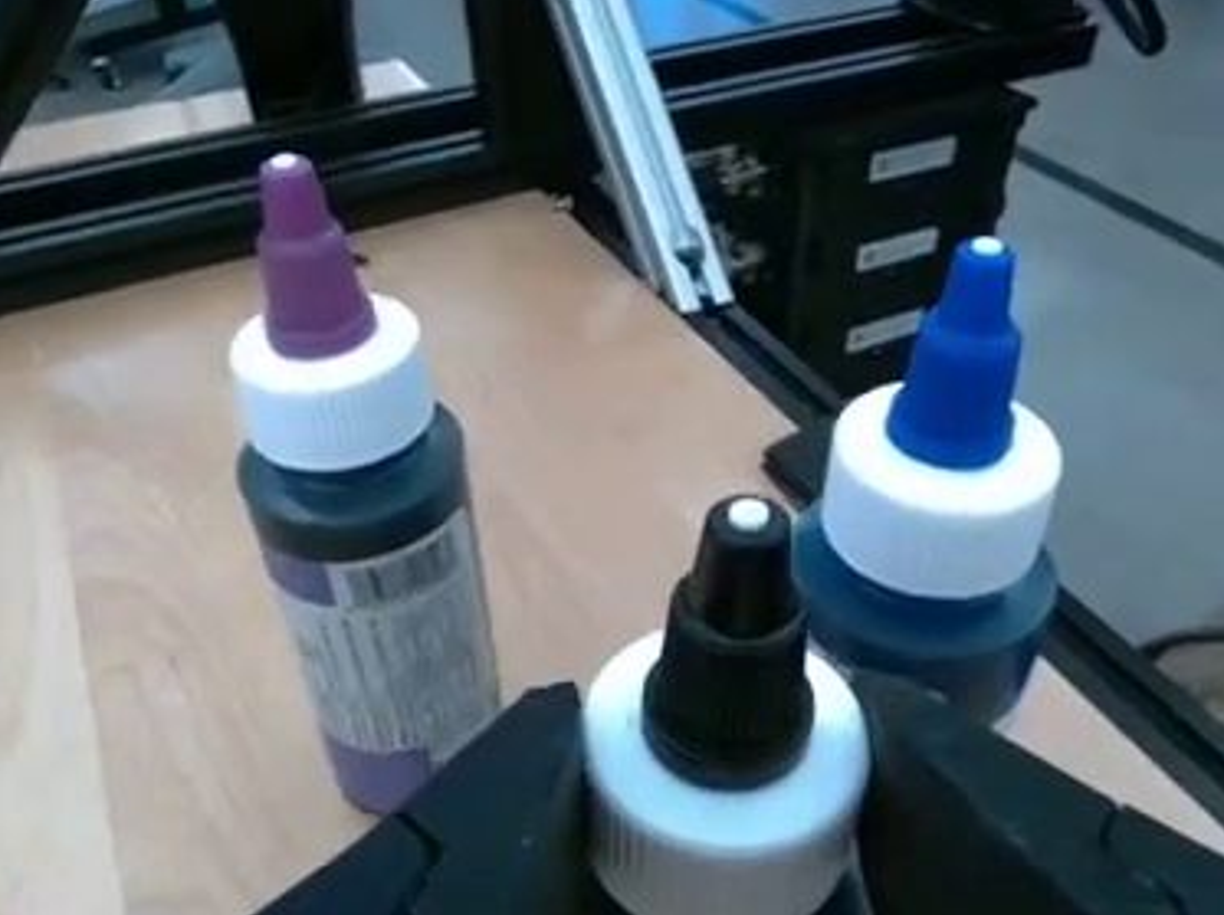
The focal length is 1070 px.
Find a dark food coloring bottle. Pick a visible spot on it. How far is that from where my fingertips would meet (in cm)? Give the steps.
Where the fingertips would meet: at (707, 709), depth ≈ 11.0 cm
Dark food coloring bottle: at (349, 464), depth ≈ 14.8 cm
Ahead = object depth - fingertip depth = 14.8 - 11.0 = 3.8 cm
Right of the fingertips ≈ -4.6 cm
Down from the fingertips ≈ -2.7 cm
Total distance = √(ahead² + right² + down²) = √(3.8² + (-4.6)² + (-2.7)²) = 6.5 cm
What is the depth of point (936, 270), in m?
0.512
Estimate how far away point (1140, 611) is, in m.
1.363
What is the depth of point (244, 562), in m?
0.256
